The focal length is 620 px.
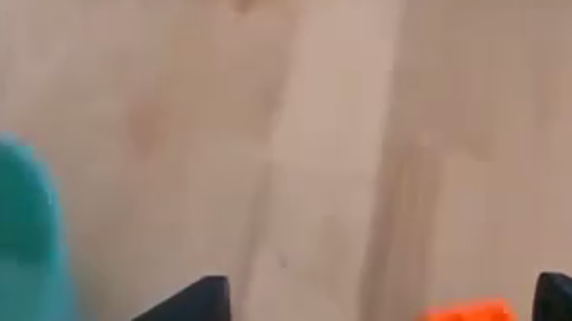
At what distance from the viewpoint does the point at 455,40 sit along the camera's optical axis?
30.4 cm

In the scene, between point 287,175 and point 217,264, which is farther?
point 287,175

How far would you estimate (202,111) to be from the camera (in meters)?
0.276

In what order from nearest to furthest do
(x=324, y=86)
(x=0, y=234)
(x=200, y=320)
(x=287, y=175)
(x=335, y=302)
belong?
(x=200, y=320), (x=0, y=234), (x=335, y=302), (x=287, y=175), (x=324, y=86)

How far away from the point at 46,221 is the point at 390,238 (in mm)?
134

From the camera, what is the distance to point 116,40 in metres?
0.291

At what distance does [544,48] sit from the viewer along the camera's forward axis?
0.306 meters

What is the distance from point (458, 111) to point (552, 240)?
72 millimetres

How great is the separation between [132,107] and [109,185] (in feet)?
0.125

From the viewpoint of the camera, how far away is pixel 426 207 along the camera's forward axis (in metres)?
0.261

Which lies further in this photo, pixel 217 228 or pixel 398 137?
pixel 398 137

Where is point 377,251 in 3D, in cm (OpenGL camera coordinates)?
(3.8, -3.8, -25.0)

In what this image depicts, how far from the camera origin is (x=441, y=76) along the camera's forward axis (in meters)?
0.294

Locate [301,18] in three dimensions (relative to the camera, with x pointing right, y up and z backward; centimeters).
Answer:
(0.8, 6.9, -30.5)

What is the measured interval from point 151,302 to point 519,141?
0.177 meters

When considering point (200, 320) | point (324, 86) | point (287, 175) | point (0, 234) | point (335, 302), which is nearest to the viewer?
point (200, 320)

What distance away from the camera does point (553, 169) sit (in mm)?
274

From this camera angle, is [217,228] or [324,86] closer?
[217,228]

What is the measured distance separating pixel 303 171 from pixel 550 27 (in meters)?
0.156

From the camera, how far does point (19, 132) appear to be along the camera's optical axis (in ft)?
0.873

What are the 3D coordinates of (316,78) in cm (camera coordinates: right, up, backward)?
(1.5, 3.7, -28.9)

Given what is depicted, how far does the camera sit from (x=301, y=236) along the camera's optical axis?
0.252 meters

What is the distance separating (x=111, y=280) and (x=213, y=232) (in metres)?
0.043
